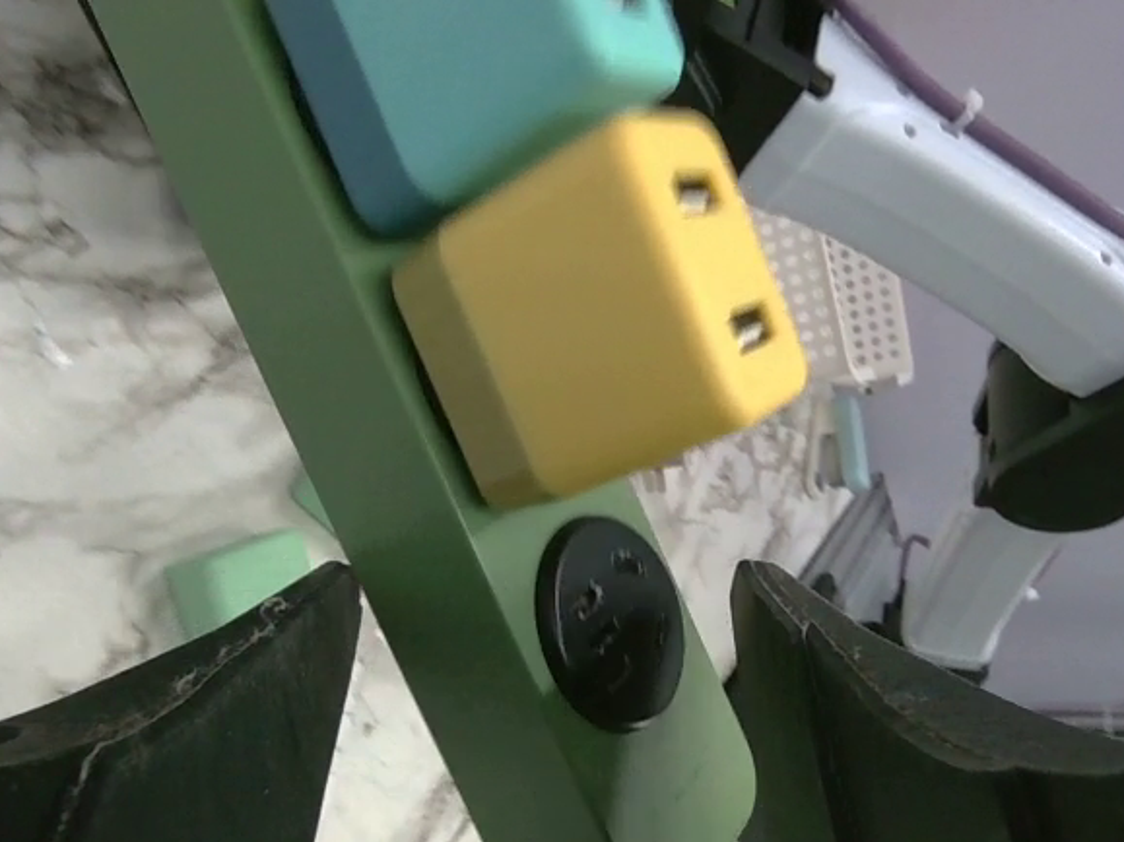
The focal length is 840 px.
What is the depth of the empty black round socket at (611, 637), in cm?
13.3
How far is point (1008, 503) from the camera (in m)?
0.397
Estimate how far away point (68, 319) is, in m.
0.266
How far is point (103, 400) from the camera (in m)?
0.272
